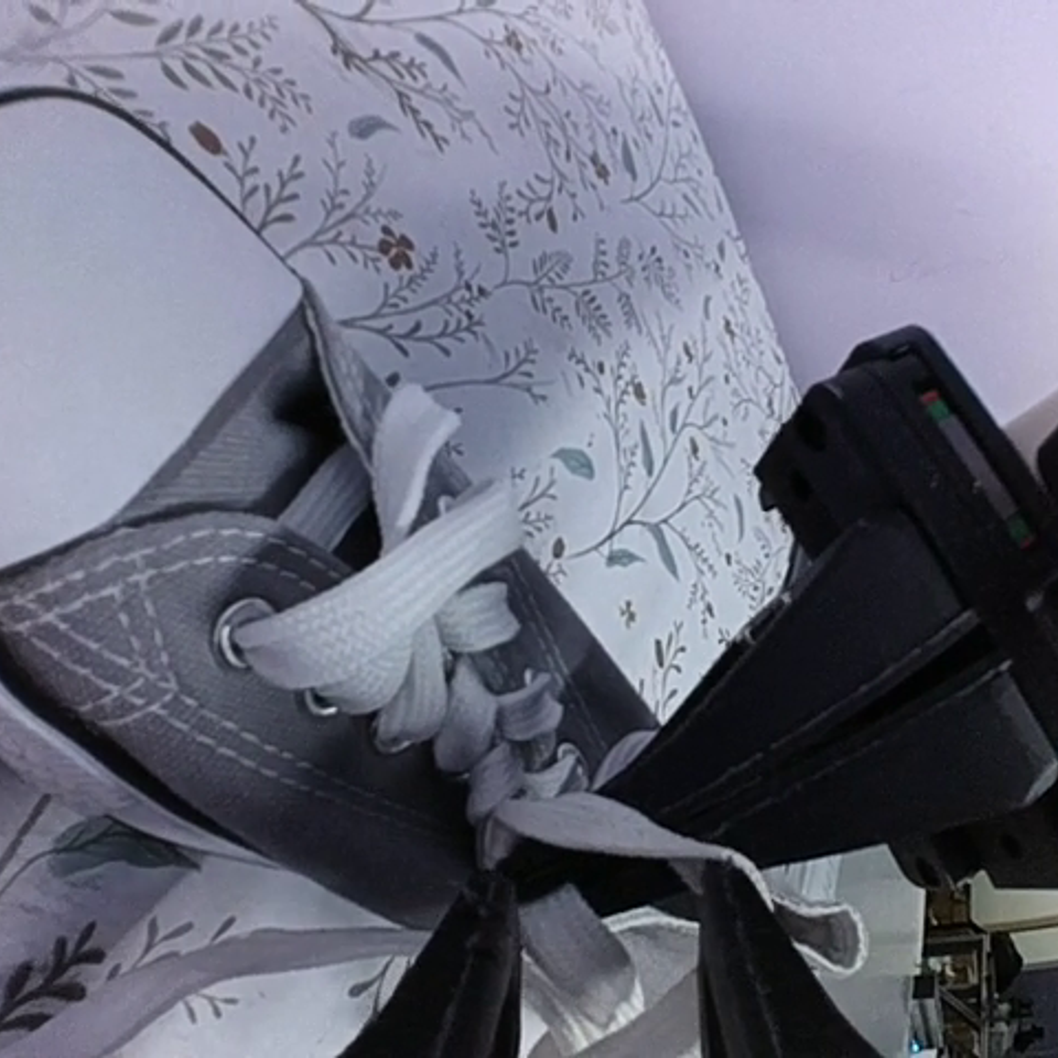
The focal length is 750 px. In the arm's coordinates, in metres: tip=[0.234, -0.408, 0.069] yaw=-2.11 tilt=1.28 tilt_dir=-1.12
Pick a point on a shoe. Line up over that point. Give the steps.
Shoe: at (214, 583)
Going straight down, the gripper lands at: (586, 898)
Offset right in the image: about -0.054 m
Offset up in the image: about 0.030 m
Image right, in the arm's axes = (cos(yaw), sin(yaw)) = (cos(-2.11), sin(-2.11)) = (-0.513, -0.858)
Image up, in the arm's axes = (-sin(yaw), cos(yaw)) = (0.858, -0.513)
Move = offset right * image right + offset up * image up = -0.054 * (-0.513, -0.858) + 0.030 * (0.858, -0.513) = (0.053, 0.031) m
New position = tip + move = (0.234, -0.408) + (0.053, 0.031) = (0.287, -0.377) m
Distance to move = sqrt(0.053^2 + 0.031^2) = 0.061 m
Lined up already (within 0.02 m)? 0.061 >= 0.02, so no
